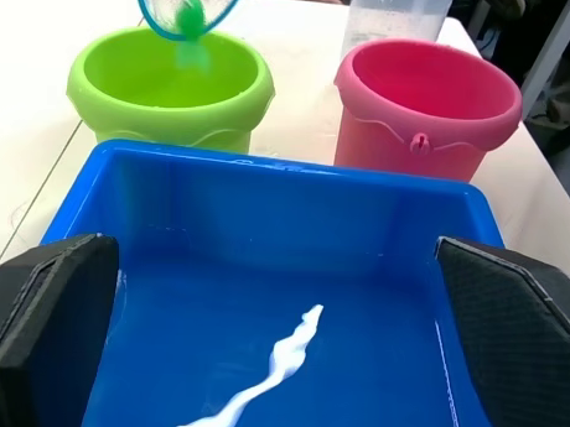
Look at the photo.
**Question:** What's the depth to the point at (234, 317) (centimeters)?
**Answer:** Its depth is about 25.7 centimeters.

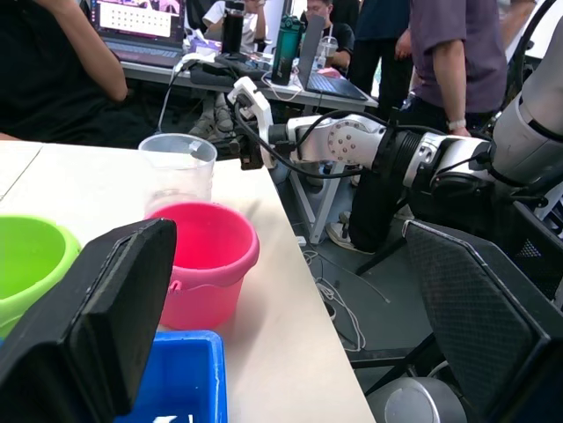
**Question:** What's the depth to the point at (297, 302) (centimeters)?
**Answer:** Its depth is about 39.8 centimeters.

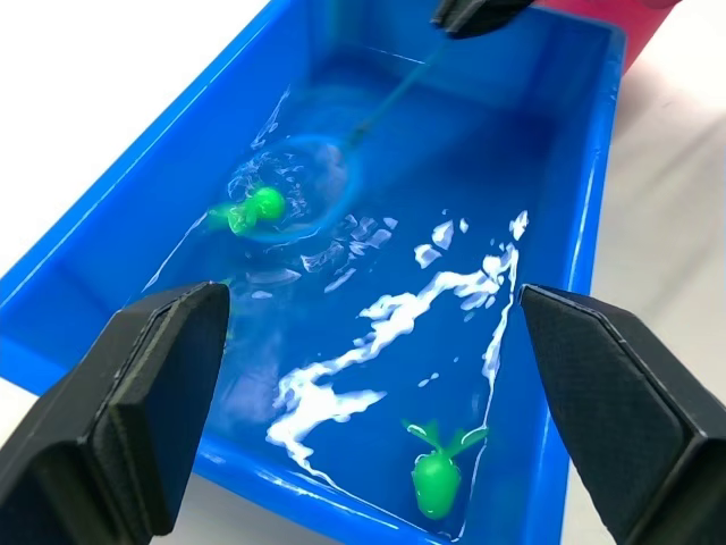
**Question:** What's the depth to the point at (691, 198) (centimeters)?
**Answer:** Its depth is about 30.5 centimeters.

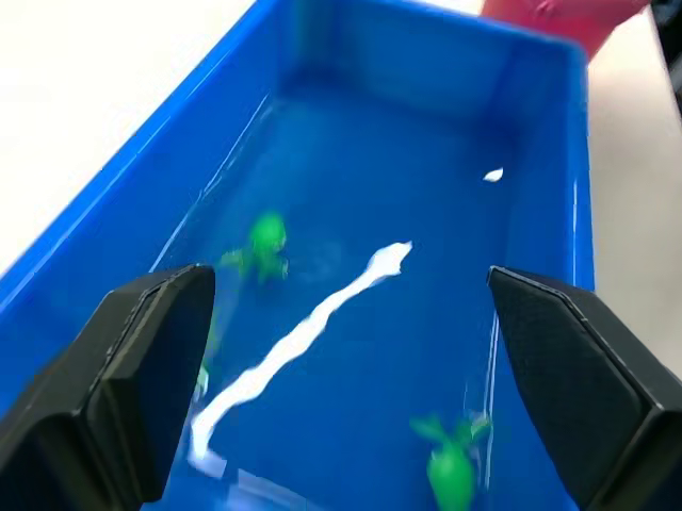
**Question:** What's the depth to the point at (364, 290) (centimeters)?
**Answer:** Its depth is about 22.1 centimeters.

